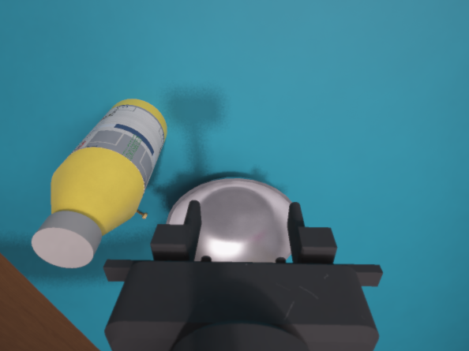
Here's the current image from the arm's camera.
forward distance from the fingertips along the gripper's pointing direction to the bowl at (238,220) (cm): 13
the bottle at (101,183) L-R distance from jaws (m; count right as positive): -0.08
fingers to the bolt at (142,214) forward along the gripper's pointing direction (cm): 12
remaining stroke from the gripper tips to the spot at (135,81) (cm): 12
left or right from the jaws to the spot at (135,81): left
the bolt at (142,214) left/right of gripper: left
